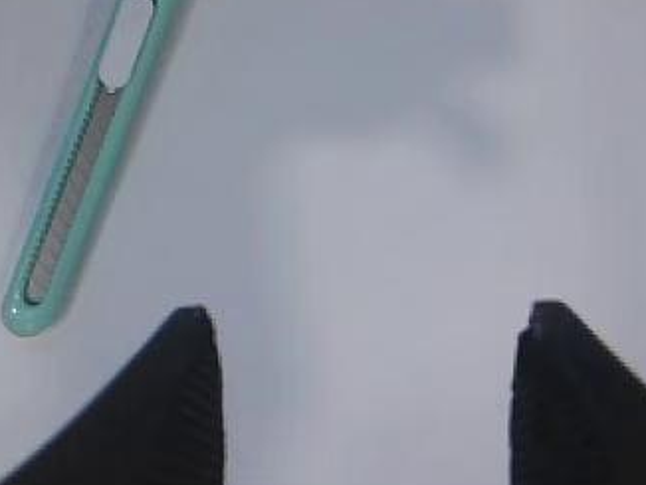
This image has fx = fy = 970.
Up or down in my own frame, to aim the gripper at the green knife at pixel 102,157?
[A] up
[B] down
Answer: B
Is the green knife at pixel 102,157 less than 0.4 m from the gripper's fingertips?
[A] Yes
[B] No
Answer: A
